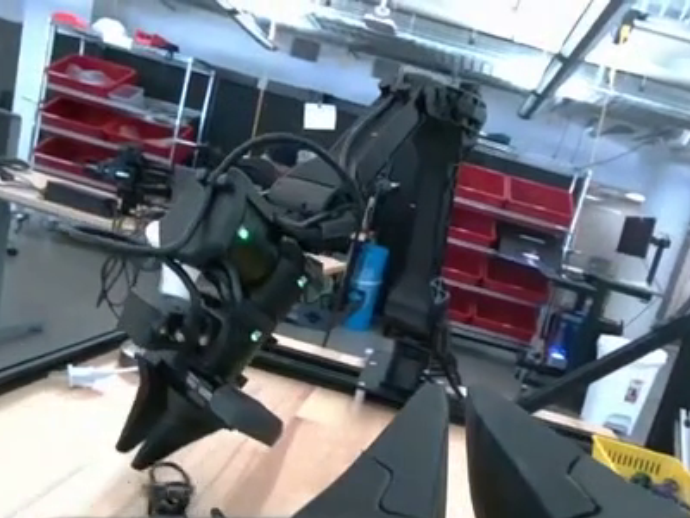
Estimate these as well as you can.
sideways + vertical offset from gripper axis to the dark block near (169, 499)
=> 7.7in to the left and 8.8in down
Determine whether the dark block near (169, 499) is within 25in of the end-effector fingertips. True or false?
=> true
